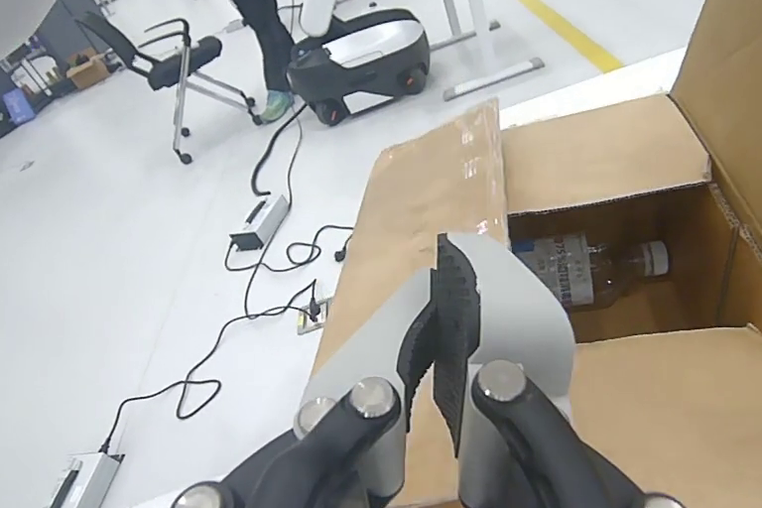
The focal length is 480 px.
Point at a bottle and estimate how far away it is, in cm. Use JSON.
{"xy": [585, 277], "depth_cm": 39.7}
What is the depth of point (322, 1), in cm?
215.5
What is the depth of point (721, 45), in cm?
28.2
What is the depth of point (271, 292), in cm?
155.7
